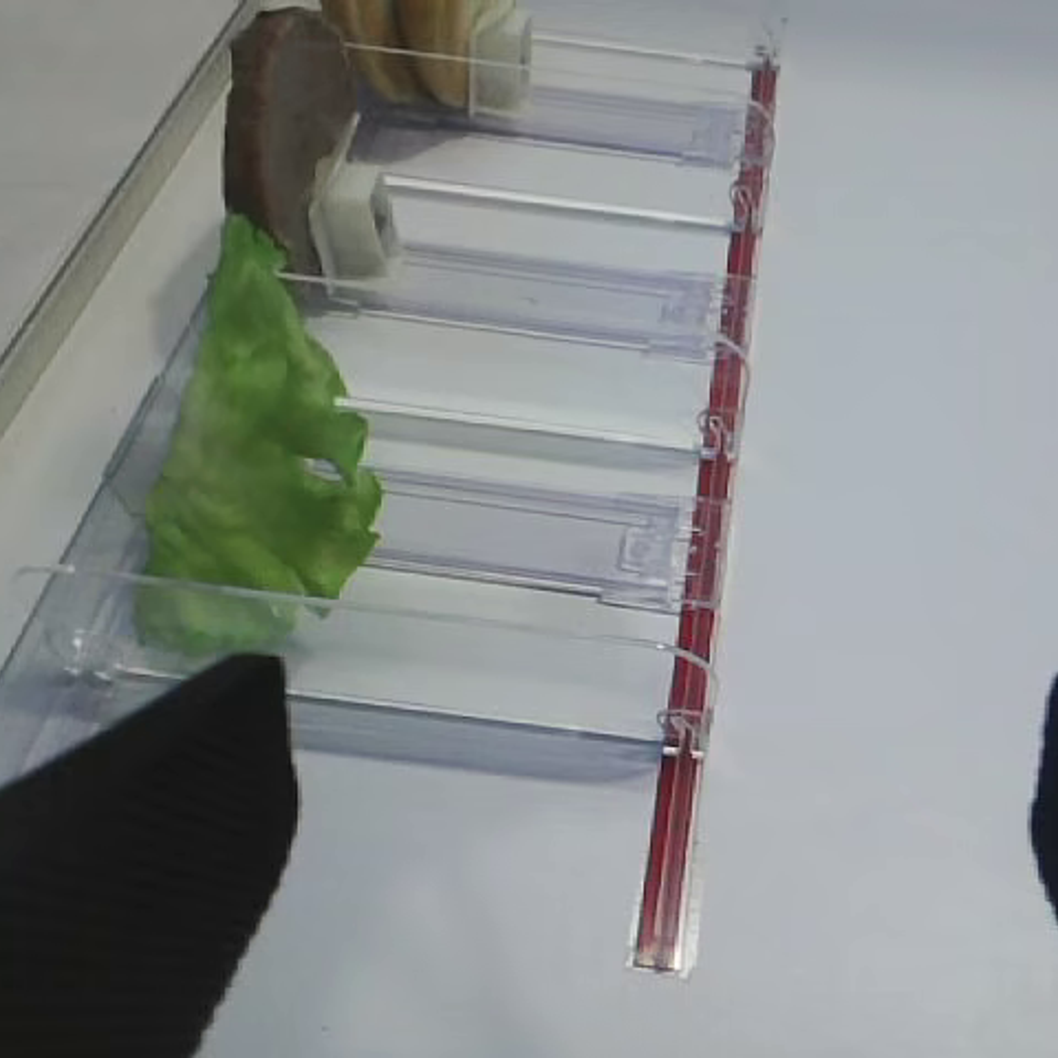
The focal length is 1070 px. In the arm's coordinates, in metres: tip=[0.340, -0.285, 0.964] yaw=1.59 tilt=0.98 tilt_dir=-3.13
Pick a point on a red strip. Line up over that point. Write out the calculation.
Red strip: pixel (710, 554)
Spot straight below the gripper: (662, 998)
Gap right in the image ≈ 0.013 m
Gap up in the image ≈ 0.128 m
Image right, in the arm's axes = (cos(yaw), sin(yaw)) = (cos(1.59), sin(1.59)) = (-0.019, 1.000)
Image up, in the arm's axes = (-sin(yaw), cos(yaw)) = (-1.000, -0.019)
Move = gap right · image right + gap up · image up = 0.013 · (-0.019, 1.000) + 0.128 · (-1.000, -0.019) = (-0.128, 0.011) m
Goal = tip + move = (0.340, -0.285) + (-0.128, 0.011) = (0.212, -0.274) m
Distance to move = √((-0.128)² + 0.011²) = 0.128 m
Lined up already (within 0.02 m)? 0.128 ≥ 0.02, so no
